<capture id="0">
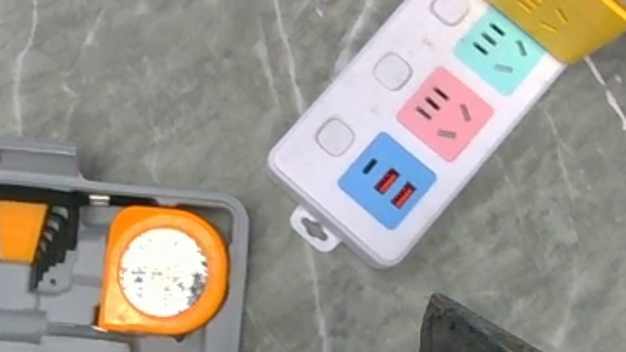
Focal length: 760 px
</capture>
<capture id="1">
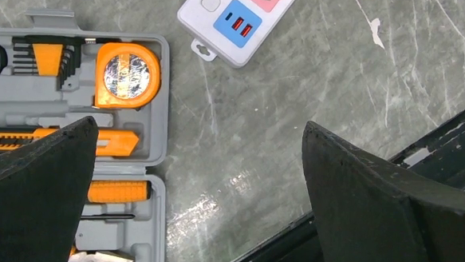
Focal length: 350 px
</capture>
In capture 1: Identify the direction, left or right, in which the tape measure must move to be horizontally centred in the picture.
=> right
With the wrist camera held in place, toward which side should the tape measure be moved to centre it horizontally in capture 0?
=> right
